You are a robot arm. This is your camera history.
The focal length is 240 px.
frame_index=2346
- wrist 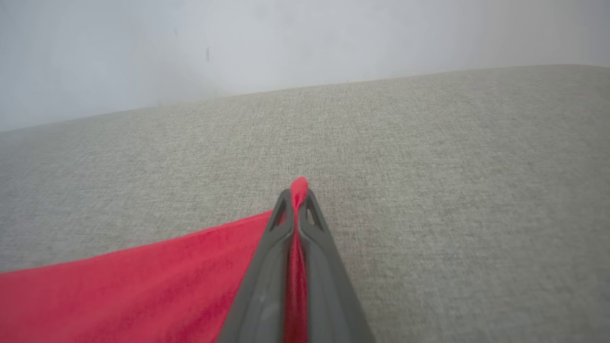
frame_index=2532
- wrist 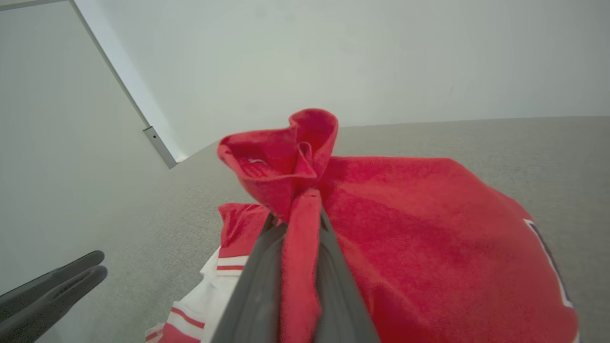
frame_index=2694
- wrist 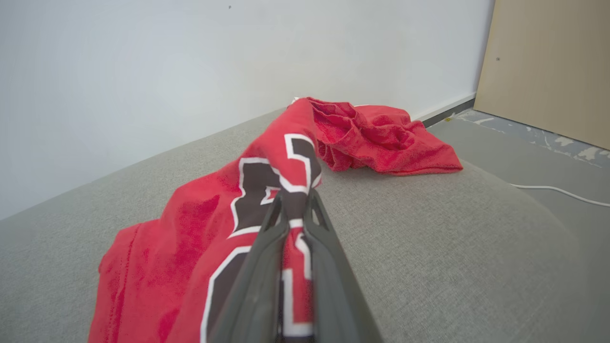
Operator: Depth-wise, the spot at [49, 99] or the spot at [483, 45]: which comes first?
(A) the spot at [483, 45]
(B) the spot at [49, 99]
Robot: (B) the spot at [49, 99]
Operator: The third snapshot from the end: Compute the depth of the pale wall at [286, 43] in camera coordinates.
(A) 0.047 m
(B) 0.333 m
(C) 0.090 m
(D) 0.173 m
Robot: (B) 0.333 m
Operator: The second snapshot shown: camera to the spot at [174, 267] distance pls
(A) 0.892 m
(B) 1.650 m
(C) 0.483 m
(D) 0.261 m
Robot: (D) 0.261 m
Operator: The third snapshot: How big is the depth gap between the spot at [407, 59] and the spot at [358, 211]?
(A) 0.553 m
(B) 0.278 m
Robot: (A) 0.553 m
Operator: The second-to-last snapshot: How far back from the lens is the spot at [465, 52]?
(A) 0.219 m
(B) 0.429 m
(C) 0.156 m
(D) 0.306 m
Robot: (B) 0.429 m
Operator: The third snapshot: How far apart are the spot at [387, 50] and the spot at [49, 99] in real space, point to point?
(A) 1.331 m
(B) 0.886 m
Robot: (B) 0.886 m
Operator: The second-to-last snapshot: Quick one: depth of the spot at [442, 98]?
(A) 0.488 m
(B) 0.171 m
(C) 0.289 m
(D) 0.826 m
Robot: (A) 0.488 m
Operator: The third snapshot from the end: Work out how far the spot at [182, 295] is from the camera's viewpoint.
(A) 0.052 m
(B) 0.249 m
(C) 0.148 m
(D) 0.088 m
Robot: (D) 0.088 m
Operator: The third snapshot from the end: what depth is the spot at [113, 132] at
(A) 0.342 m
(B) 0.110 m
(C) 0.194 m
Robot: (C) 0.194 m
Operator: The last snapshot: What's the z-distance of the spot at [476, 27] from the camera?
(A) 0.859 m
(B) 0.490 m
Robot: (A) 0.859 m
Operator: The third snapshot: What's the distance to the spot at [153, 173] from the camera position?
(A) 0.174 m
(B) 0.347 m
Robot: (B) 0.347 m
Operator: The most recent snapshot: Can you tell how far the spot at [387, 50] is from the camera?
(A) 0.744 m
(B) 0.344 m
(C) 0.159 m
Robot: (A) 0.744 m
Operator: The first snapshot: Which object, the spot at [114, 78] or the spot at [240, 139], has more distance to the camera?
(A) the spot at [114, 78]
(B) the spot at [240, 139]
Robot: (A) the spot at [114, 78]
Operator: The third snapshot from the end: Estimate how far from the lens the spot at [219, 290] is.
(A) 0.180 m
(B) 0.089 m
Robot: (B) 0.089 m
